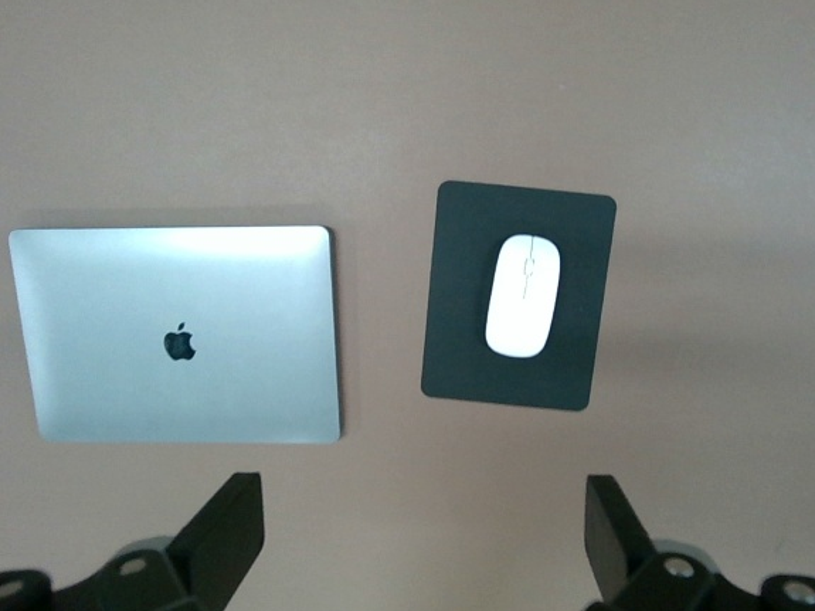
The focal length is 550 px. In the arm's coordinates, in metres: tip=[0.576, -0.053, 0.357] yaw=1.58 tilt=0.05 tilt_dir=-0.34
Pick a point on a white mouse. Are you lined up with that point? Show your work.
White mouse: pixel (527, 274)
Spot straight below the gripper: (454, 307)
Error right in the image: about 0.067 m
Error up in the image: about 0.033 m
Image right, in the arm's axes = (cos(yaw), sin(yaw)) = (cos(1.58), sin(1.58)) = (-0.009, 1.000)
Image up, in the arm's axes = (-sin(yaw), cos(yaw)) = (-1.000, -0.009)
Move = error right * image right + error up * image up = 0.067 * (-0.009, 1.000) + 0.033 * (-1.000, -0.009) = (-0.034, 0.067) m
New position = tip + move = (0.576, -0.053) + (-0.034, 0.067) = (0.542, 0.014) m
Distance to move = sqrt((-0.034)^2 + 0.067^2) = 0.075 m
Lined up (within 0.02 m)? 0.075 >= 0.02, so no
